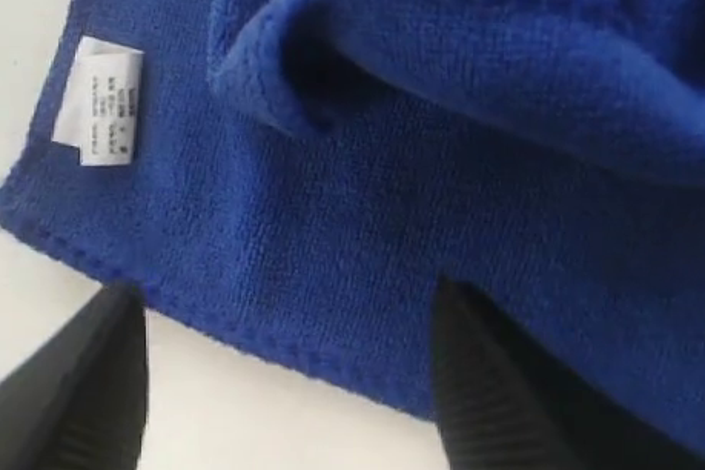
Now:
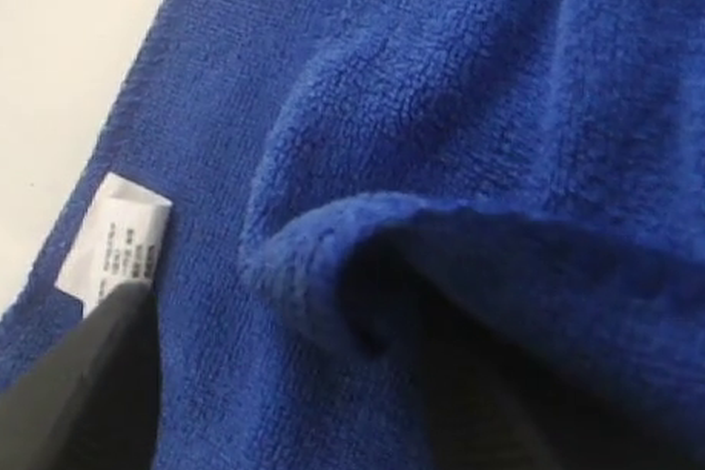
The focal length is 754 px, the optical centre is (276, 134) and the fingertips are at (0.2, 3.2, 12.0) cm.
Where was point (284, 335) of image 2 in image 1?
[254, 140]
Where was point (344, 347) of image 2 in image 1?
[297, 113]
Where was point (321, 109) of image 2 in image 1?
out of view
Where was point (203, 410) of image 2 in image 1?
[195, 214]
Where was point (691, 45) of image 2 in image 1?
out of view
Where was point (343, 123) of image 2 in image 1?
out of view
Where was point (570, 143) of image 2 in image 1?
out of view
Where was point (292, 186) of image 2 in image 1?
[242, 10]
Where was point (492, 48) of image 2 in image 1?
out of view
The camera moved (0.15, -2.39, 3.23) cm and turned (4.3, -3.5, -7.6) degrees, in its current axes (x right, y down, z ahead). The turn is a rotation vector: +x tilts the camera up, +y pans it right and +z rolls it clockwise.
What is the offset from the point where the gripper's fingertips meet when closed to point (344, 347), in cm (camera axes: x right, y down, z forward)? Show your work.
Match in image 1: (297, 113)
Lens distortion: small
Without the rotation = (297, 113) rotated by (-4.3, 3.5, 7.6) degrees = (342, 176)
Shift in y = 176 − 347 = -171 px
Pixels from centre = 176 − 134 = 42 px
Depth = (focal length × move down − pixels from centre × move ahead) / shift = (754 × (-2.39) − 42 × 3.23) / (-171) = (-1802.06 − 135.66) / (-171) = -1937.72 / (-171) = 11.3 cm
Right of the camera = (x − centre x) × depth / focal length = (344 − 276) × 11.3 / 754 = 1.0 cm
Down from the camera = (y − centre y) × depth / focal length = (347 − 134) × 11.3 / 754 = 3.2 cm
Offset = (right, down, depth) − fingertips = (1.0, 3.2, 11.3) − (0.2, 3.2, 12.0) = (0.8, 0.0, -0.7) cm
If I closed now, would that point be between the fingertips? yes
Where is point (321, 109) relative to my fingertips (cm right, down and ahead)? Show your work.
Match in image 1: out of view, so can't triangulate
Depth ≈ 12.5 cm
Right of the camera = (x − centre x) × depth / focal length = (321 − 276) × 12.5 / 754 = 0.7 cm
Down from the camera = (y − centre y) × depth / focal length = (109 − 134) × 12.5 / 754 = -0.4 cm
Offset = (right, down, depth) − fingertips = (0.7, -0.4, 12.5) − (0.2, 3.2, 12.0) = (0.5, -3.6, 0.5) cm
If I closed now, would that point be between the fingertips? no
